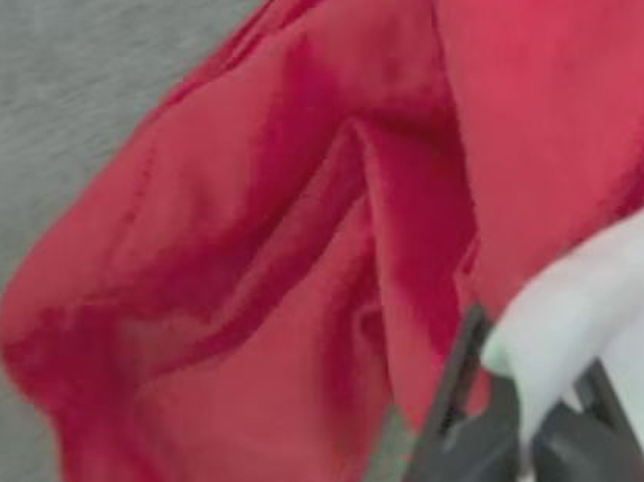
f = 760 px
So how far away from us is the surface at column 10, row 144 in this picture? (Unit: inches)
Somewhere near 8.8 in.
Which one is less deep in the scene, the surface at column 143, row 118 or the surface at column 196, row 211?
The surface at column 196, row 211 is nearer.
Say how far the surface at column 311, row 333 is from the surface at column 331, row 346. (Unit: inches)
~0.2 in
How far away does the surface at column 331, row 346 sit from the point where this was shot? (Unit: inches)
About 6.8 in.
At what distance from the camera does the surface at column 318, row 330 appear? (Unit: inches)
About 6.7 in from the camera.
In the actual world, the surface at column 143, row 118 is how far from the surface at column 196, row 211? (Unit: inches)
2.1 in
